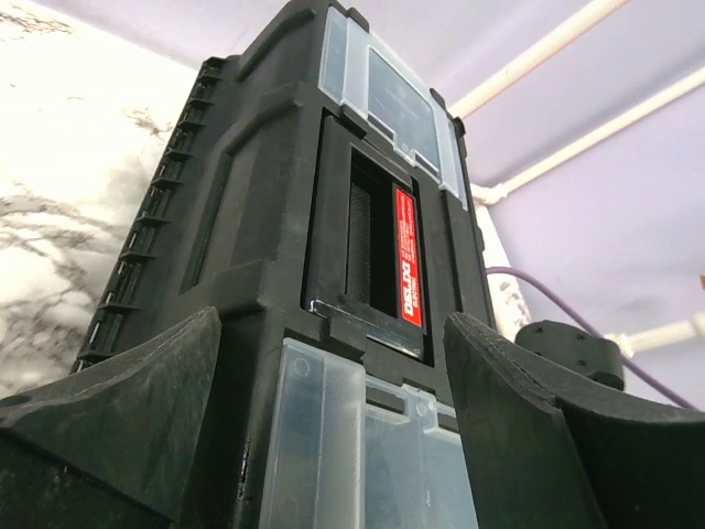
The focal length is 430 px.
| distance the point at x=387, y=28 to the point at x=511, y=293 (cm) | 56.0 |
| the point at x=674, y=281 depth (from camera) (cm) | 73.1 |
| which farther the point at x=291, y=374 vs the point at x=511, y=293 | point at x=511, y=293 |
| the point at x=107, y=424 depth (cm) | 8.0 |
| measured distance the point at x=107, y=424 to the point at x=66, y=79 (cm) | 38.3 |
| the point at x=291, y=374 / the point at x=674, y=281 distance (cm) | 81.6 |
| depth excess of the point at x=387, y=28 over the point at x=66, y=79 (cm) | 12.5 |
